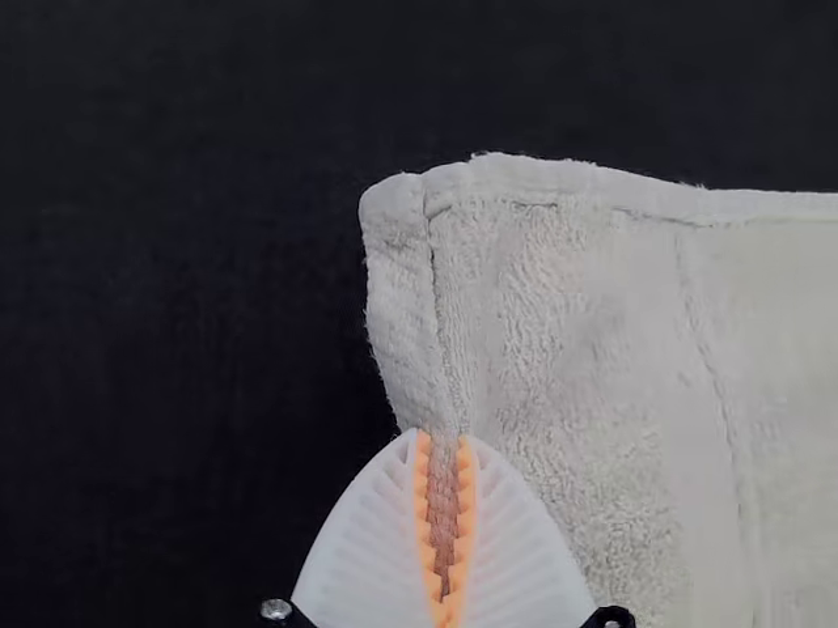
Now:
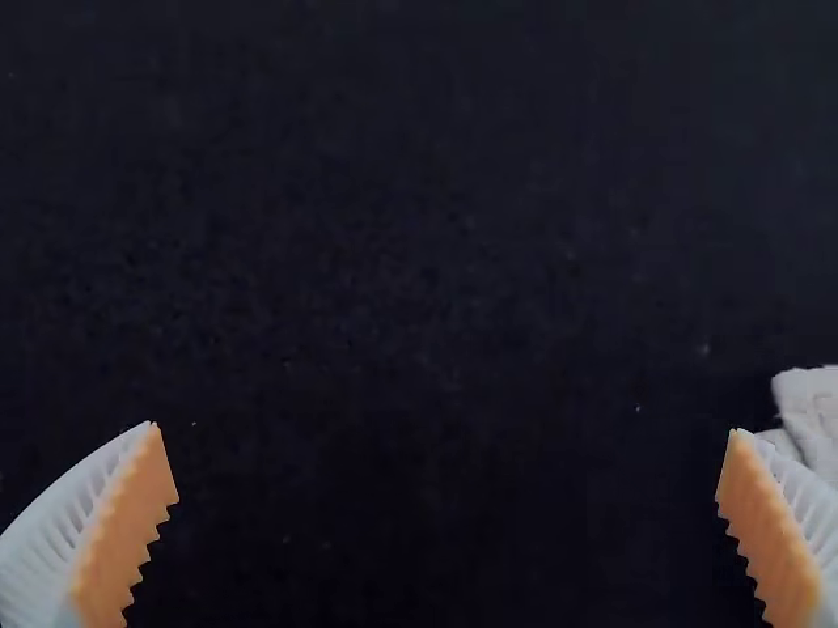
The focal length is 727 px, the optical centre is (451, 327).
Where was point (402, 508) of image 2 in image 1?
out of view
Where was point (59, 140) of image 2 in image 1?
out of view
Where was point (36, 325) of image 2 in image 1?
out of view
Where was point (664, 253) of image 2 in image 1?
out of view
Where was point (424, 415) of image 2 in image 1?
out of view
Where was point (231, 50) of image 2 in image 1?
out of view
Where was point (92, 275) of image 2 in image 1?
out of view
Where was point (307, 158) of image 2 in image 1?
out of view
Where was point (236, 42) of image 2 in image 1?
out of view
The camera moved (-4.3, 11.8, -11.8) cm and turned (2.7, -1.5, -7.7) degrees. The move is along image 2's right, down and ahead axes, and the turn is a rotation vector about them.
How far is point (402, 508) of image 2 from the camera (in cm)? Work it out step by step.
Same point in image 1: out of view, so can't triangulate
Depth by eye ≈ 18.7 cm
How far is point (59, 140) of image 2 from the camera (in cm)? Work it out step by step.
Same point in image 1: out of view, so can't triangulate
Depth by eye ≈ 21.2 cm
